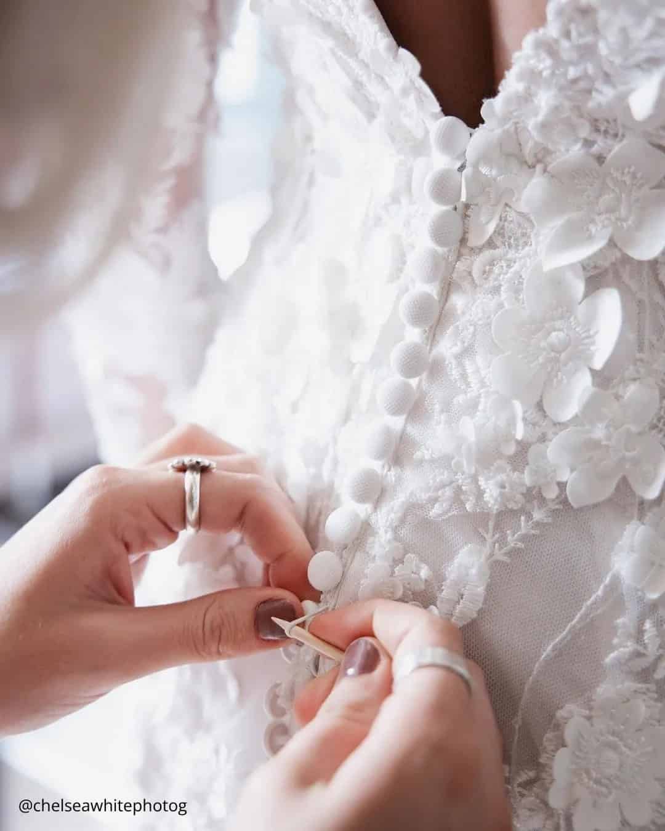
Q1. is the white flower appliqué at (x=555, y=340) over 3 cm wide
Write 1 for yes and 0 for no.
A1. 1

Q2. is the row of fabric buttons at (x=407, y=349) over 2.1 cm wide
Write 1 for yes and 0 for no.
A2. 0

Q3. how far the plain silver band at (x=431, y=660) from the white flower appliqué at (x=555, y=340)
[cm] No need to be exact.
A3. about 9 cm

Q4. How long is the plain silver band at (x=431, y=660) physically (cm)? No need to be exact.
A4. about 2 cm

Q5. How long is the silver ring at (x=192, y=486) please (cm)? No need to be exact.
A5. about 2 cm

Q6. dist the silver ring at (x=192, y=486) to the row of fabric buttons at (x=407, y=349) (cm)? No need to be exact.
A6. about 8 cm

